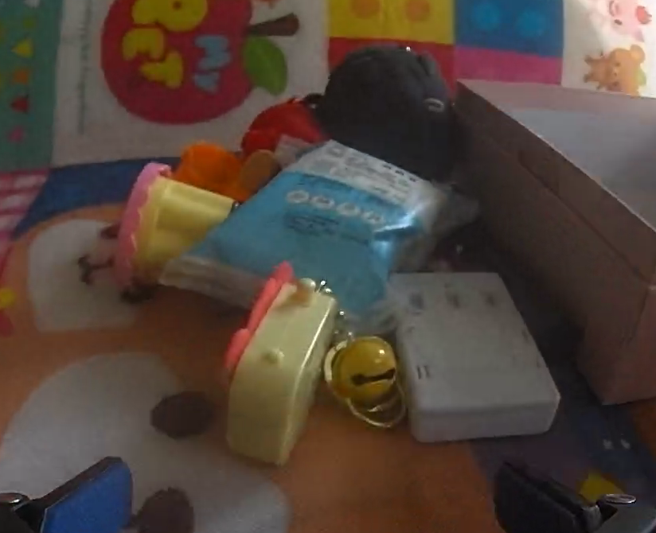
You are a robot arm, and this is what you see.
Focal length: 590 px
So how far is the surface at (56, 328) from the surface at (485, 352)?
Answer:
Looks like 16.9 centimeters.
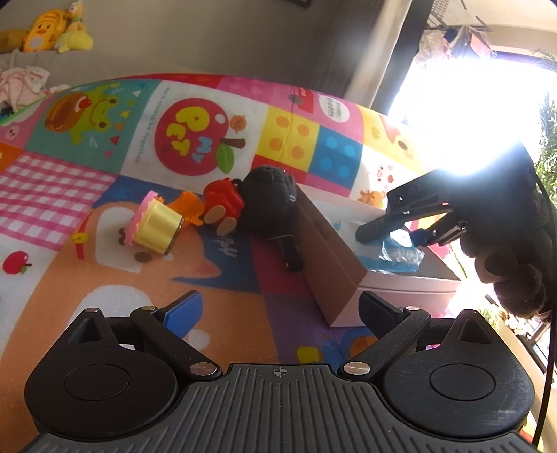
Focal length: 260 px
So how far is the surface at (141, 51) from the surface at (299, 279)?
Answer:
Looks like 123.0 centimeters.
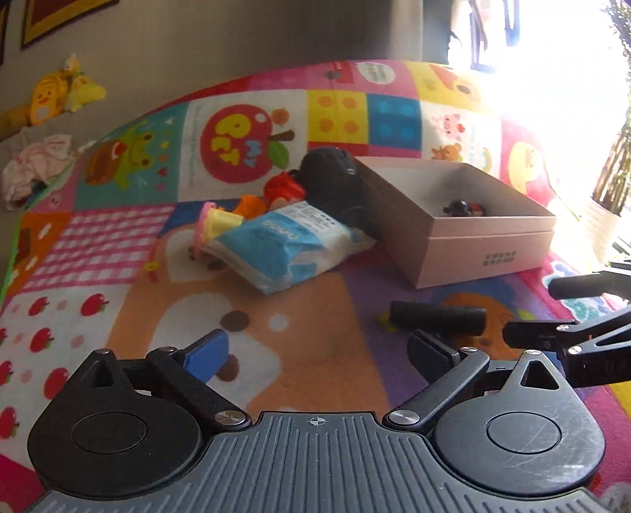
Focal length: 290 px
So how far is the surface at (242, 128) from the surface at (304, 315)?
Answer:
Looks like 32.4 centimeters.
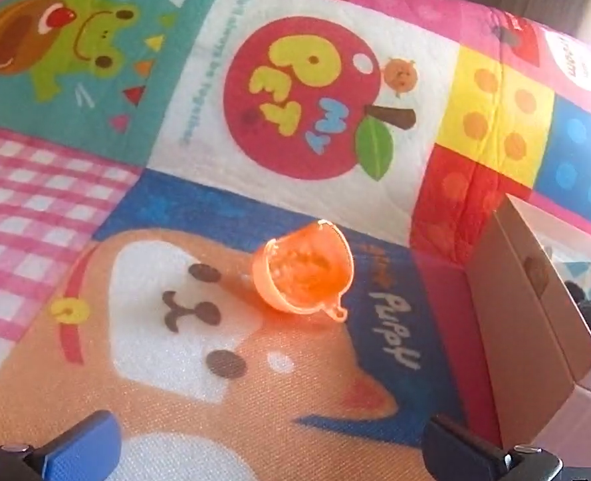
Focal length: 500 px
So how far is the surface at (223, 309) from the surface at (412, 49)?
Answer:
Looks like 27.0 centimeters.
